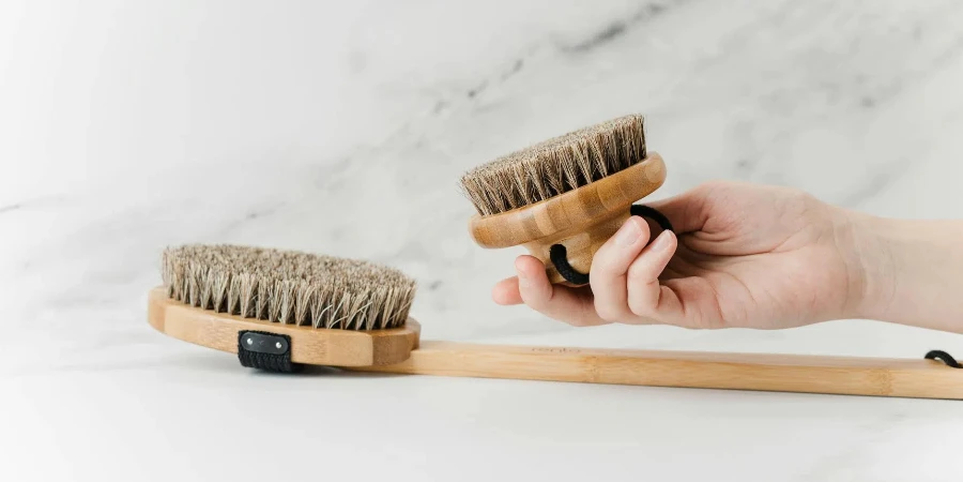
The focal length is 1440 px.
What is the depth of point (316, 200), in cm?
88.0
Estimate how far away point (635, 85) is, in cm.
86.6
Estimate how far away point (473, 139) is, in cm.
87.6
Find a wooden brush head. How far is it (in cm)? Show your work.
Pixel: (287, 302)
Edge pixels: (154, 289), (417, 324)
Apparent size = √((417 - 154)² + (324 - 289)²) = 265 px
Real size ≈ 12.2 cm
Depth = focal length · real size / apparent size = 1440 · 12.2 / 265 = 66.3 cm
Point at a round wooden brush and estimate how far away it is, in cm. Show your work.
Pixel: (565, 194)
Edge pixels: (471, 232), (661, 160)
Apparent size = √((661 - 471)² + (232 - 160)²) = 203 px
Real size ≈ 8.3 cm
Depth = focal length · real size / apparent size = 1440 · 8.3 / 203 = 58.9 cm
